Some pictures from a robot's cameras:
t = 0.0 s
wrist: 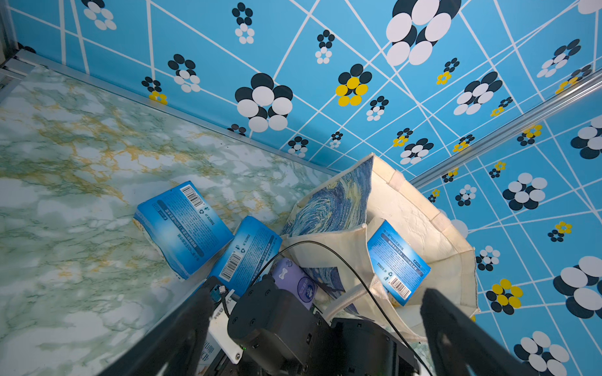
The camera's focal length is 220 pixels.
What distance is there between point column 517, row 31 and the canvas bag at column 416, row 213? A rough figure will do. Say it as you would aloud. Forty-eight centimetres.
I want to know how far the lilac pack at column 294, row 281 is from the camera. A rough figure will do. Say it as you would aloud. Forty-seven centimetres.
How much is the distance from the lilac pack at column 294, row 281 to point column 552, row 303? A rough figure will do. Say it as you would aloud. Seventy-two centimetres.
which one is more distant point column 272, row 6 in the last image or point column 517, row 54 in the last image Point column 517, row 54 in the last image.
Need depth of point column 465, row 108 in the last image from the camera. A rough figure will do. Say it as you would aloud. Sixty-six centimetres.
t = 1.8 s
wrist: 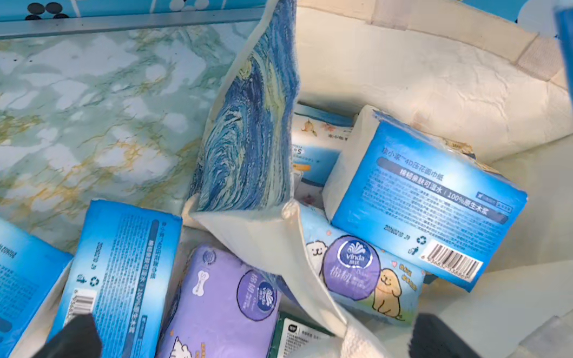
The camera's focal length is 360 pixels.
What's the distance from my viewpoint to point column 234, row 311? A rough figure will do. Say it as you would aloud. Thirty-eight centimetres.
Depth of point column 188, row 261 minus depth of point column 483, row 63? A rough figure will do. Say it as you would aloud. Six centimetres.
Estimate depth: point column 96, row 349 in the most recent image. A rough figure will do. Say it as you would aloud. Eleven centimetres.
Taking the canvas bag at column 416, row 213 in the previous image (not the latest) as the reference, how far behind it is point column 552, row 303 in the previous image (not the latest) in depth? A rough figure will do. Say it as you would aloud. Eight centimetres.
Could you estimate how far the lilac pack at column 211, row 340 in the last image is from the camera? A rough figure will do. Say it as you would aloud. Thirty-six centimetres.
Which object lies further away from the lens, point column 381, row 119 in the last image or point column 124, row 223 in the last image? Point column 124, row 223 in the last image.
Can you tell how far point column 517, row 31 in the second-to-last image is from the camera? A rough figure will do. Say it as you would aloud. Forty-eight centimetres.
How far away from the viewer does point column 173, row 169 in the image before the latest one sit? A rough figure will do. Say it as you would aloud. Forty-eight centimetres.
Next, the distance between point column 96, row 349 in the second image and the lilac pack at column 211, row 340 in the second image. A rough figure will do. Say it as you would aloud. Twenty-seven centimetres.
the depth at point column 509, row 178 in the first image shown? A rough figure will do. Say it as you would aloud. Seventy-one centimetres.
